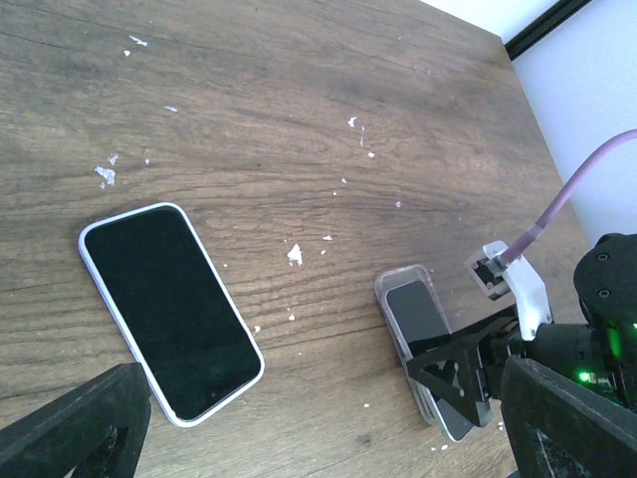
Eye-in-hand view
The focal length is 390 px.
the phone at (162, 289) measured width: 75 millimetres
max dimension of the phone at (162, 289): 151 millimetres
the phone at (162, 289) camera depth: 272 millimetres
